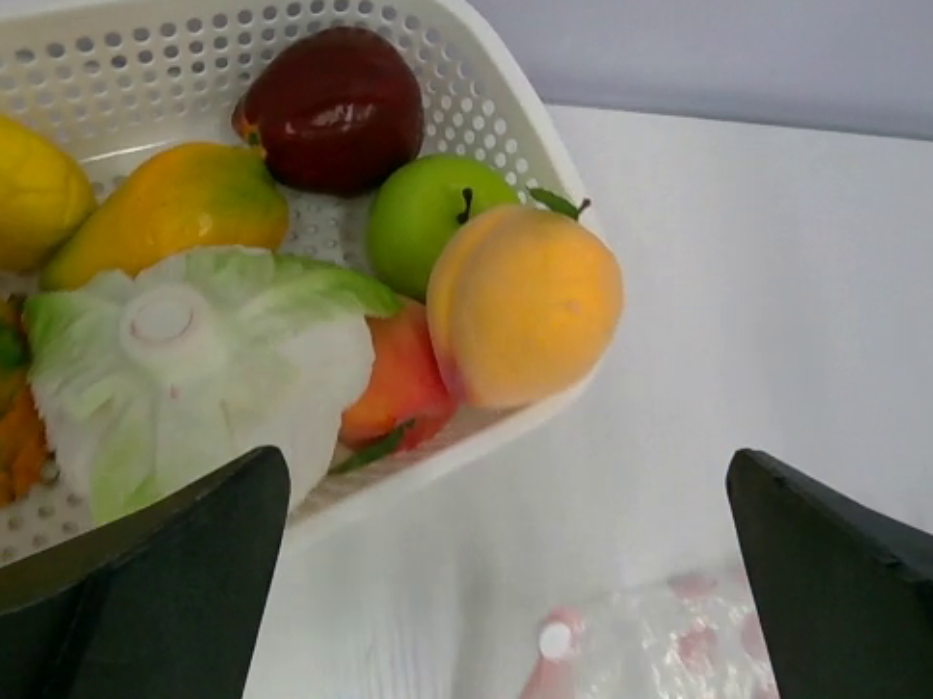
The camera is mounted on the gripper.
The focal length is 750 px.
Question: Which is farther away in this picture, the peach-coloured fruit or the green apple at 417,218?
A. the peach-coloured fruit B. the green apple
Answer: B.

Question: What's the z-distance of the white perforated basket from the camera?
A. 68 in B. 32 in C. 15 in D. 7 in
Answer: C.

Question: Between the table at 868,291 and the dark red apple at 332,108, which is further from where the shot was taken?
A. the dark red apple B. the table
Answer: B.

Question: What gripper opening do I need for the dark red apple at 332,108? Round it.
Answer: 3 in

